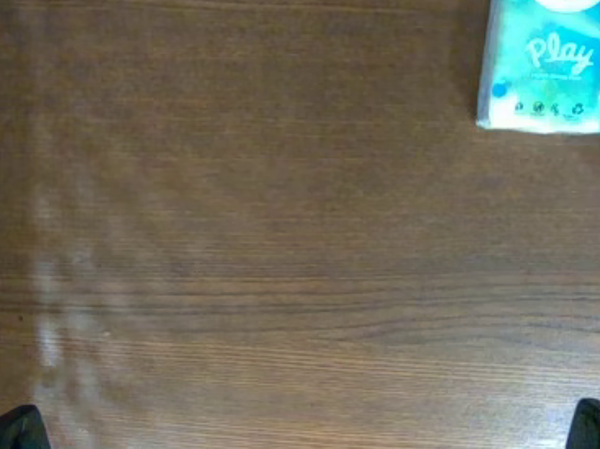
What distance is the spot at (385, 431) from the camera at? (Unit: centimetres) 29.5 centimetres
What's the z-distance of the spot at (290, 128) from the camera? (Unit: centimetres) 27.6 centimetres
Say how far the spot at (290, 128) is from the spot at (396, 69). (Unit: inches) 2.4 inches
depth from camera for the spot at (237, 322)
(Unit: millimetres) 294 millimetres
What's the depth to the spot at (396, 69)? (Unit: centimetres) 26.6 centimetres
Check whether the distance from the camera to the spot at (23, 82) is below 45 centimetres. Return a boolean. true
